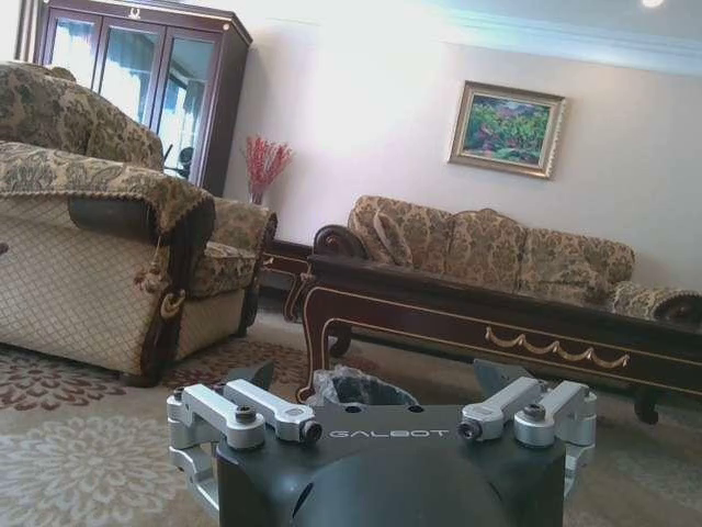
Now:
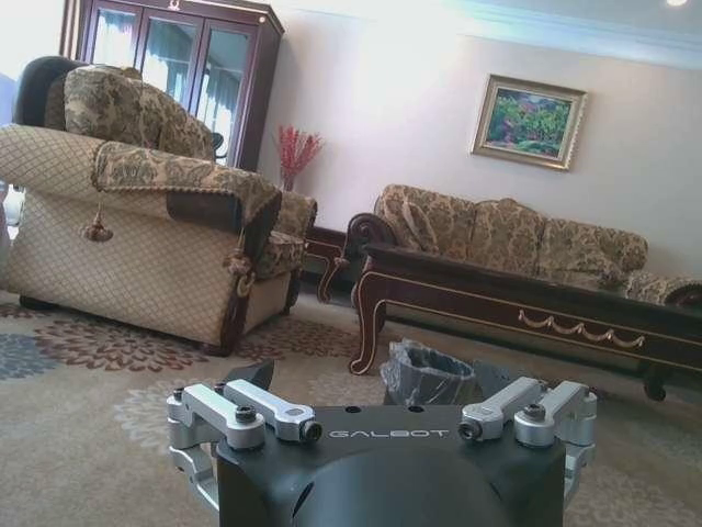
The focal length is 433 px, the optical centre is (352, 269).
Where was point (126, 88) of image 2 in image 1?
[41, 85]
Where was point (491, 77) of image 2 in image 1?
[467, 83]
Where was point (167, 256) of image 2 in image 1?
[79, 272]
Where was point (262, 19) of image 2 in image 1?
[226, 26]
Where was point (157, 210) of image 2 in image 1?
[60, 219]
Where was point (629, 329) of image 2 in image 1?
[610, 347]
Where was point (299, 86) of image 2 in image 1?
[269, 96]
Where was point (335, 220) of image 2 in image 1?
[305, 233]
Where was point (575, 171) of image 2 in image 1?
[557, 179]
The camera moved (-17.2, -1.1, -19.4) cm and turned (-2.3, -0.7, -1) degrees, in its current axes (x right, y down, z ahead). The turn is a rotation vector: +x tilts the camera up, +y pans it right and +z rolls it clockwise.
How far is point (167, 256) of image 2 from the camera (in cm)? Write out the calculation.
Match in image 1: (79, 272)
Lens distortion: small
Corrected for the turn = (79, 272) rotated by (2.3, 0.7, 1) degrees = (86, 250)
Disparity in x = 86 − 167 = -81 px
Pixels from centre = 86 − 352 = -266 px
Depth = (focal length × move right − pixels from centre × move ahead) ÷ disparity = (433 × (-17.2) − (-266) × (-19.4)) ÷ (-81) = (-7447.6 − 5160.4) ÷ (-81) = -12608 ÷ (-81) = 155.7 cm
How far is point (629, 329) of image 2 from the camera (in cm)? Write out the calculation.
Match in image 1: (610, 347)
Lens distortion: small
Corrected for the turn = (610, 347) rotated by (2.3, 0.7, 1) degrees = (614, 334)
Disparity in x = 614 − 629 = -15 px
Pixels from centre = 614 − 352 = 262 px
Depth = (focal length × move right − pixels from centre × move ahead) ÷ disparity = (433 × (-17.2) − 262 × (-19.4)) ÷ (-15) = (-7447.6 − (-5082.8)) ÷ (-15) = -2364.8 ÷ (-15) = 157.7 cm
